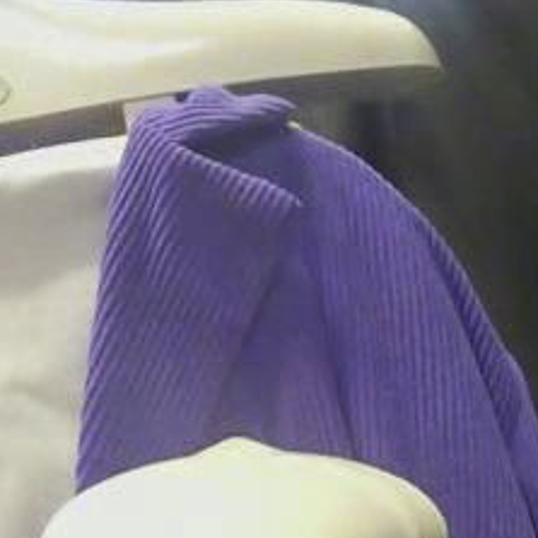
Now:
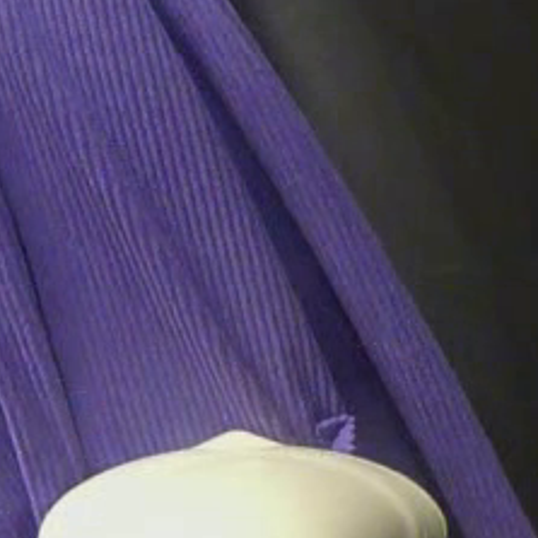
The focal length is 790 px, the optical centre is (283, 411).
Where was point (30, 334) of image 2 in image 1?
out of view
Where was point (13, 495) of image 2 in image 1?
out of view
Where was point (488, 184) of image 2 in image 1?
out of view
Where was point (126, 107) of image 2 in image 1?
out of view
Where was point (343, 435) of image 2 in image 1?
out of view
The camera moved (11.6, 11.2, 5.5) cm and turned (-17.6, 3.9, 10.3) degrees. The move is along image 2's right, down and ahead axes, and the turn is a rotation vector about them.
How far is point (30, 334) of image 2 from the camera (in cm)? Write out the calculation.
Match in image 1: out of view, so can't triangulate
Estimated depth ≈ 20.5 cm
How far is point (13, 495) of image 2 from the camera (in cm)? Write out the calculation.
Match in image 1: out of view, so can't triangulate
Estimated depth ≈ 21.1 cm
